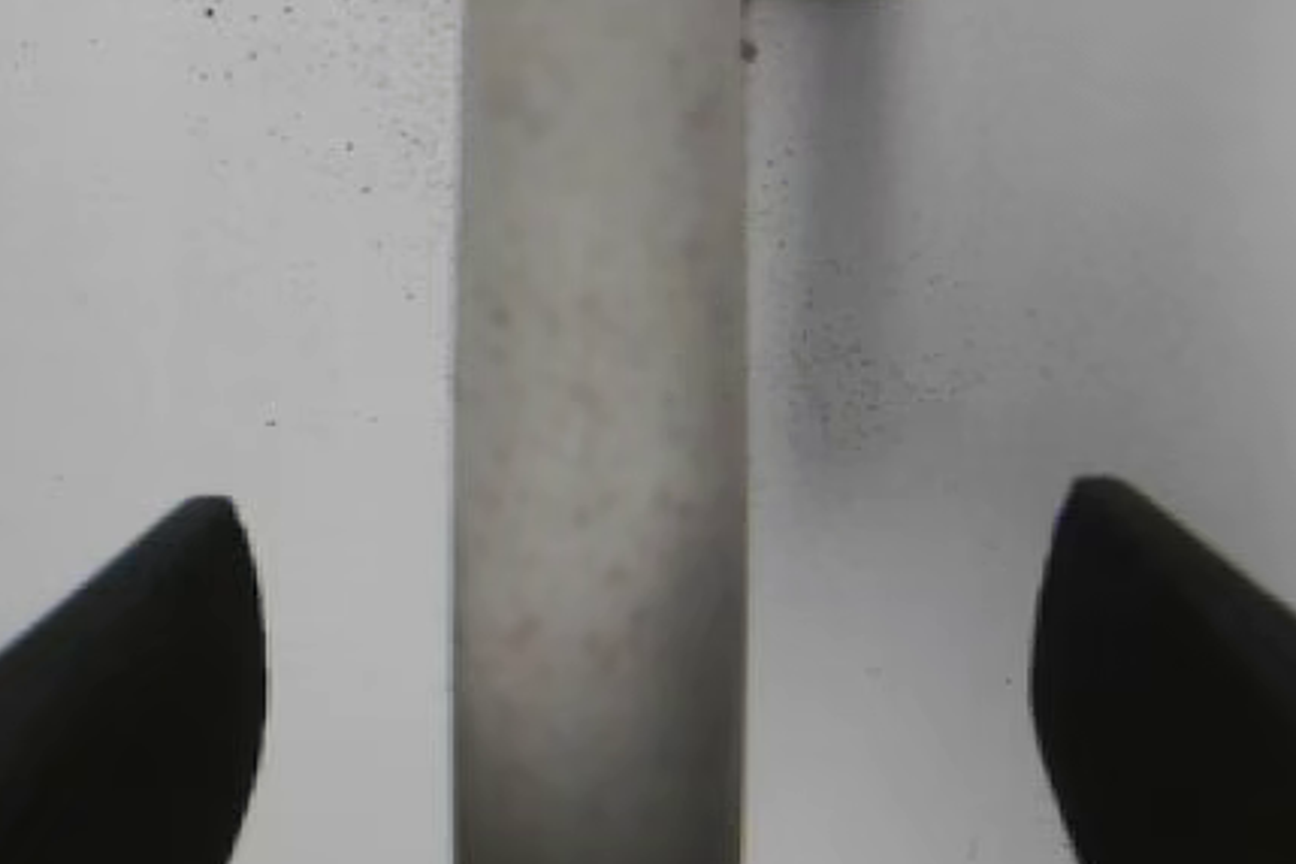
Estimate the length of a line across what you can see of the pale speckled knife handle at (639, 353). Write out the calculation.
Real size: about 1.7 cm
Opposite edges: (457, 353), (744, 353)
Size in the image = 744 - 457 = 287 px
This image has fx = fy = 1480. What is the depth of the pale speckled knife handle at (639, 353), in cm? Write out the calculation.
Distance = focal length * real size / size in the image = 1480 * 1.7 / 287 = 8.8 cm
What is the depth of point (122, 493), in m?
0.240
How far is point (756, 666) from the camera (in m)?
0.254
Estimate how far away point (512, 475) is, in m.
0.086
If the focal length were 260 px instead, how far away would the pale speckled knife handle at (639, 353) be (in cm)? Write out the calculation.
Distance = focal length * real size / size in the image = 260 * 1.7 / 287 = 1.5 cm
